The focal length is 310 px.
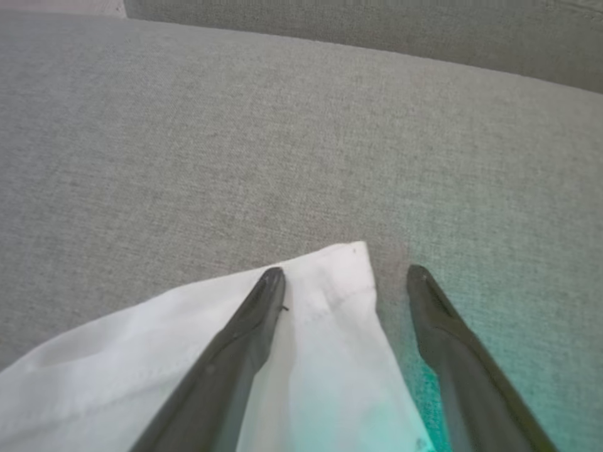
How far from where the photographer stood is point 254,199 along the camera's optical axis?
11.3 cm

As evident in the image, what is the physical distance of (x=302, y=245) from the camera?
104 mm

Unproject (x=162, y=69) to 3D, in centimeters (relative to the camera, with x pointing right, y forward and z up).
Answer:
(-6.0, 14.8, 6.9)

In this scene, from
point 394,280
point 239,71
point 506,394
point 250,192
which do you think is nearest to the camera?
point 506,394

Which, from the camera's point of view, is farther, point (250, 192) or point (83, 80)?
point (83, 80)

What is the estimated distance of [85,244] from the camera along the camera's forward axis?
0.109m

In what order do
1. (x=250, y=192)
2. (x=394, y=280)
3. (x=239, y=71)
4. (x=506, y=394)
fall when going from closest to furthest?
1. (x=506, y=394)
2. (x=394, y=280)
3. (x=250, y=192)
4. (x=239, y=71)

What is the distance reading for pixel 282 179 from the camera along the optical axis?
117mm

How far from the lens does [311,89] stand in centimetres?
13.8

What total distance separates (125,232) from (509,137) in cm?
14.7

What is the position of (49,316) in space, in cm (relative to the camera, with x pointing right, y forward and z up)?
(-7.7, 10.0, -2.8)

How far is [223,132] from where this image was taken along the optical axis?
0.418ft

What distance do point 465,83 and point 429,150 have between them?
46mm

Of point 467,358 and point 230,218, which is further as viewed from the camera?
point 230,218

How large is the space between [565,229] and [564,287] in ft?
0.072

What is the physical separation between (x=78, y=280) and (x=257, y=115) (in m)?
0.087

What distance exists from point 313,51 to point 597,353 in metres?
0.163

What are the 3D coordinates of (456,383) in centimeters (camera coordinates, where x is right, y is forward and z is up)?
(3.4, 6.3, -3.5)

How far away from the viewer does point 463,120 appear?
12.5 centimetres

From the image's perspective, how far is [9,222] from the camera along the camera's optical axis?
4.57 inches

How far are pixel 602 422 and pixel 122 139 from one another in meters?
0.187

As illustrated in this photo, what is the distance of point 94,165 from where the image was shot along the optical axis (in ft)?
0.405

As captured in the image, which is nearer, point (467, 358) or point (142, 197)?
point (467, 358)
